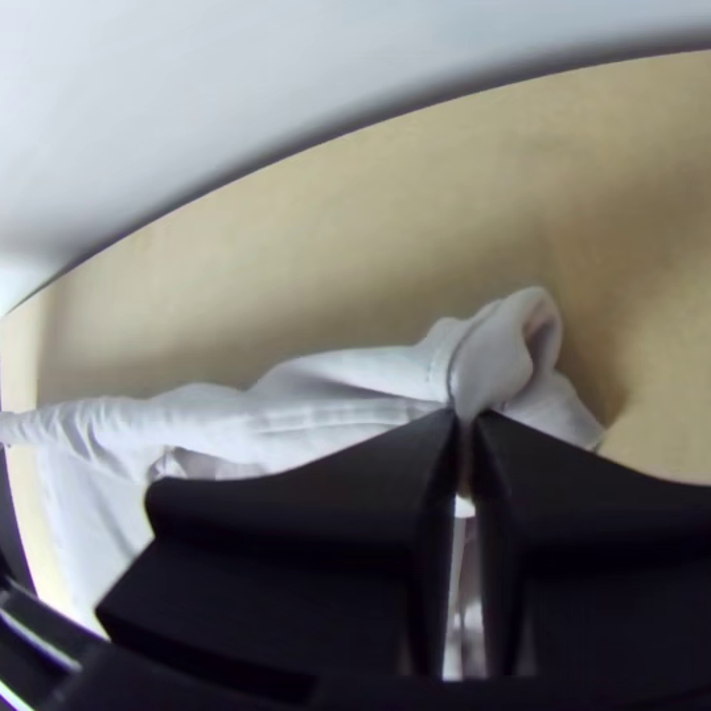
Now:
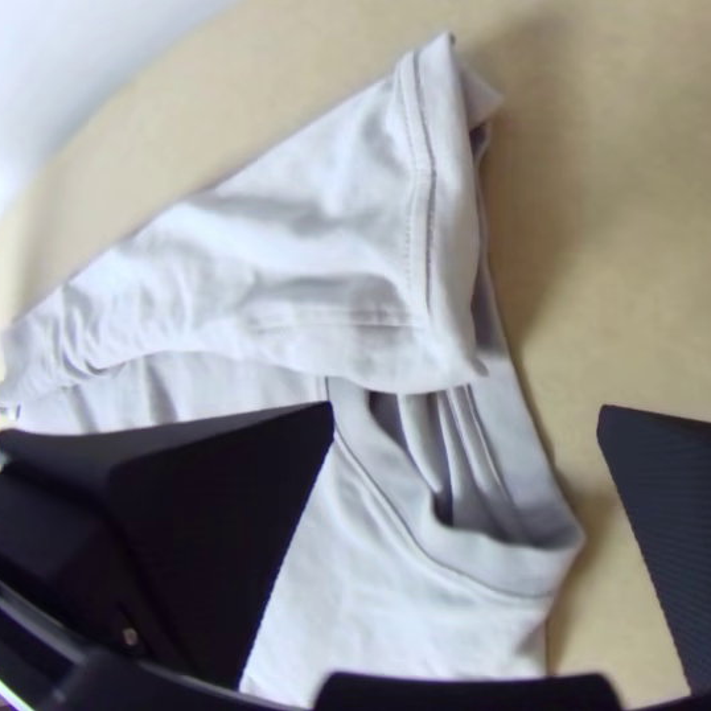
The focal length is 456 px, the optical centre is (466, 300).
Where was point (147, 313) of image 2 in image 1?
hidden
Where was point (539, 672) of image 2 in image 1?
out of view
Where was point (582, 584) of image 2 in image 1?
out of view
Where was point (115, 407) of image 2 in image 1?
hidden
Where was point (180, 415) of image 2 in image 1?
hidden
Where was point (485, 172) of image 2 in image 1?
hidden
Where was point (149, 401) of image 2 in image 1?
hidden
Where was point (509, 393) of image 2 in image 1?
hidden
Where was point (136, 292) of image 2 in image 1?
hidden
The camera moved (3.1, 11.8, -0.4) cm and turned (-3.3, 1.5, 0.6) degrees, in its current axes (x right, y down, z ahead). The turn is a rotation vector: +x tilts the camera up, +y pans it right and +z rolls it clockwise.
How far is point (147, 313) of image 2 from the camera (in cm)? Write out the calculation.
In image 1: hidden, so can't triangulate
Estimated depth ≈ 20.4 cm
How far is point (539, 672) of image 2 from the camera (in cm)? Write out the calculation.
In image 1: out of view, so can't triangulate
Estimated depth ≈ 14.4 cm
